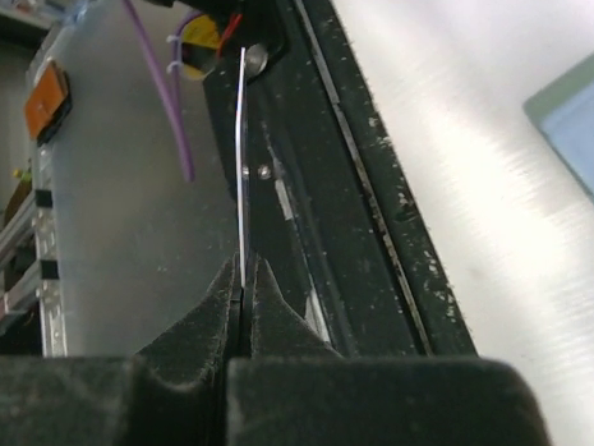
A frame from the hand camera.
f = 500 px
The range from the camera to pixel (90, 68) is six hundred ninety-two millimetres.
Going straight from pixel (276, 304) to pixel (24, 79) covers two thousand nine hundred thirty-five millimetres.
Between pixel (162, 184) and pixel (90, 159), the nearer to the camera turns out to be pixel (162, 184).
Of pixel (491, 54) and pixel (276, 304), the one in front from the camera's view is pixel (276, 304).
